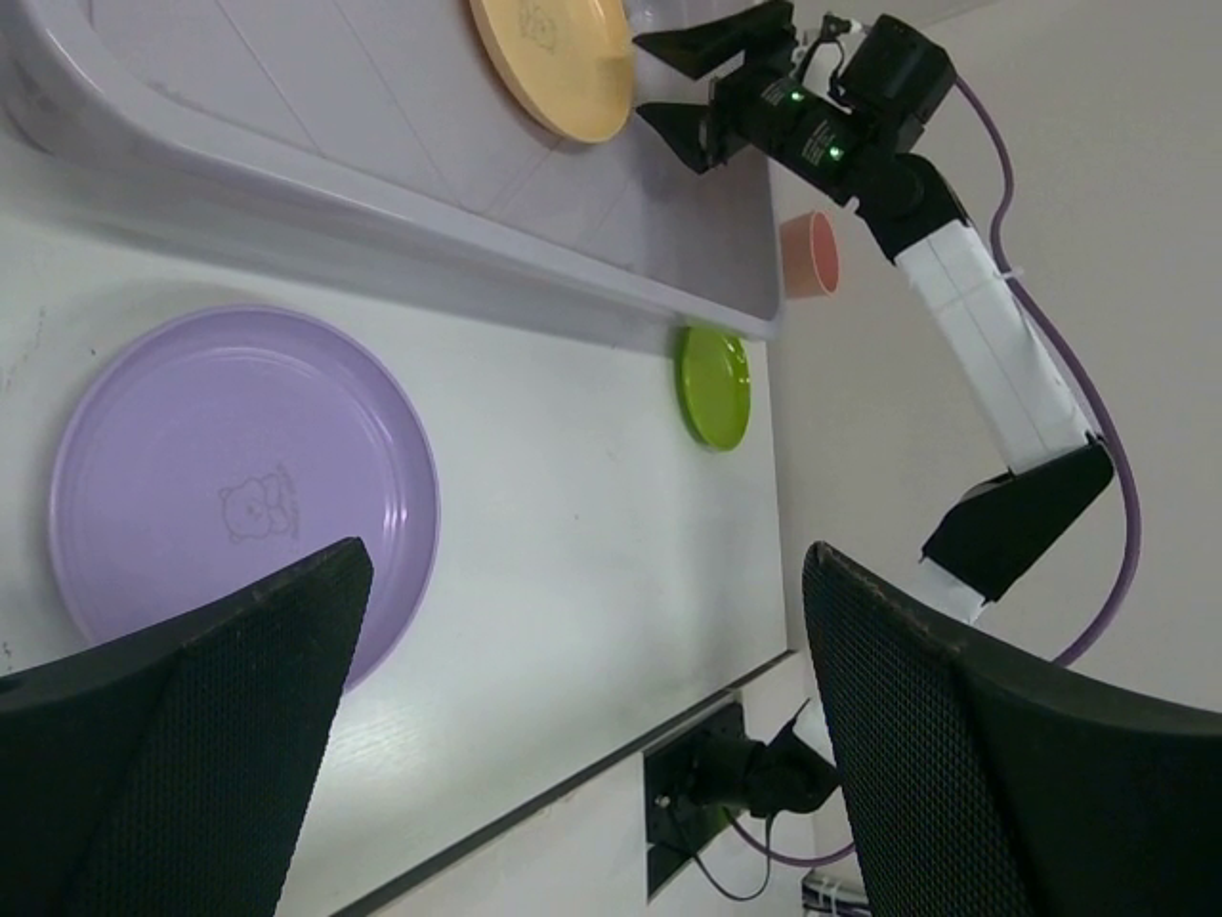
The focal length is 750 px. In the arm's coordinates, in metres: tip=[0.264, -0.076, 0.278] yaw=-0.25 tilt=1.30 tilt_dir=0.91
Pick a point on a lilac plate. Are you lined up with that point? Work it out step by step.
Lilac plate: pixel (239, 497)
Going straight down, the gripper lands at: (57, 578)
Error right in the picture ≈ 0.073 m
Error up in the picture ≈ 0.043 m
Picture right, in the arm's axes = (cos(yaw), sin(yaw)) = (cos(-0.25), sin(-0.25)) = (0.969, -0.247)
Picture up, in the arm's axes = (-sin(yaw), cos(yaw)) = (0.247, 0.969)
Move = error right · picture right + error up · picture up = 0.073 · (0.969, -0.247) + 0.043 · (0.247, 0.969) = (0.081, 0.024) m
Target = tip + move = (0.264, -0.076) + (0.081, 0.024) = (0.345, -0.052) m
Length of the move = √(0.081² + 0.024²) = 0.084 m
Lined up (within 0.02 m)? 0.084 ≥ 0.02, so no
